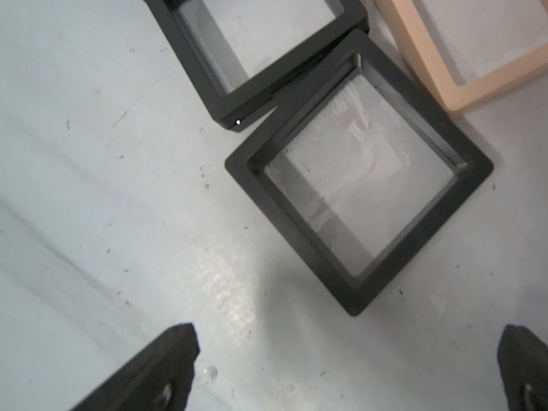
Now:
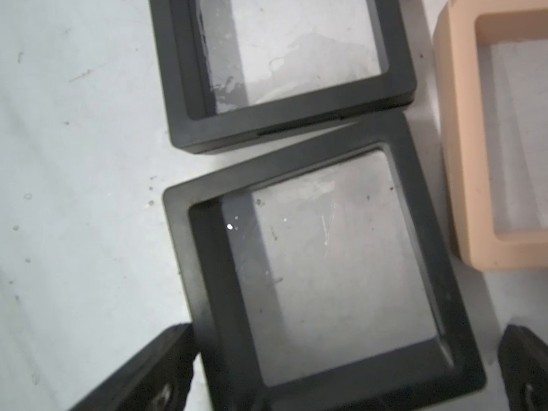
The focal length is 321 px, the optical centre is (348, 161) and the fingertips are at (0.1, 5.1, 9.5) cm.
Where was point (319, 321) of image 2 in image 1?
[367, 213]
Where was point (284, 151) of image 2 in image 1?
[291, 98]
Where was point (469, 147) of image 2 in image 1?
[420, 42]
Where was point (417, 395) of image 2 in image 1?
[446, 204]
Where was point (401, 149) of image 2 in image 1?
[372, 53]
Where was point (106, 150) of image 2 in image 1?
[159, 162]
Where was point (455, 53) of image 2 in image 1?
out of view
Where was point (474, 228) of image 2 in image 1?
[440, 85]
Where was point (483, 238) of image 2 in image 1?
[449, 89]
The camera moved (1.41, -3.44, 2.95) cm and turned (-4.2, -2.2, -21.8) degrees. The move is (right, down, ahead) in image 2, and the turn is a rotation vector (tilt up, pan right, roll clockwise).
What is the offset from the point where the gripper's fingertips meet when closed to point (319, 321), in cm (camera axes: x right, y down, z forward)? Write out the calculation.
Match in image 1: (367, 213)
Lens distortion: small
With the camera's turn undone = (367, 213) rotated by (4.2, 2.2, 21.8) degrees = (363, 195)
Disparity in y = 195 - 321 = -126 px
Pixels from centre = 195 - 161 = 34 px
Depth = (focal length * move down - pixels from centre * move ahead) / disparity = (321 * (-3.44) - 34 * 2.95) / (-126) = (-1104.24 - 100.3) / (-126) = -1204.54 / (-126) = 9.6 cm
Right of the camera ≈ -0.8 cm
Down from the camera ≈ 4.4 cm
Offset = (right, down, depth) - fingertips = (-0.8, 4.4, 9.6) - (0.1, 5.1, 9.5) = (-0.9, -0.7, 0.1) cm
Between the fingers? yes
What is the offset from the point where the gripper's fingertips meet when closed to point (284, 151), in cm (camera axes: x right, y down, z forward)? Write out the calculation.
Match in image 1: (291, 98)
Lens distortion: small
With the camera's turn undone = (291, 98) rotated by (4.2, 2.2, 21.8) degrees = (335, 59)
Disparity in y = 59 - 151 = -92 px
Pixels from centre = 59 - 161 = -102 px
Depth = (focal length * move down - pixels from centre * move ahead) / disparity = (321 * (-3.44) - (-102) * 2.95) / (-92) = (-1104.24 - (-300.9)) / (-92) = -803.34 / (-92) = 8.7 cm
Right of the camera = (x - centre x) * depth / focal length = (284 - 348) * 8.7 / 321 = -1.7 cm
Down from the camera = (y - centre y) * depth / focal length = (151 - 161) * 8.7 / 321 = -0.3 cm
Offset = (right, down, depth) - fingertips = (-1.7, -0.3, 8.7) - (0.1, 5.1, 9.5) = (-1.8, -5.4, -0.8) cm
Between the fingers? no
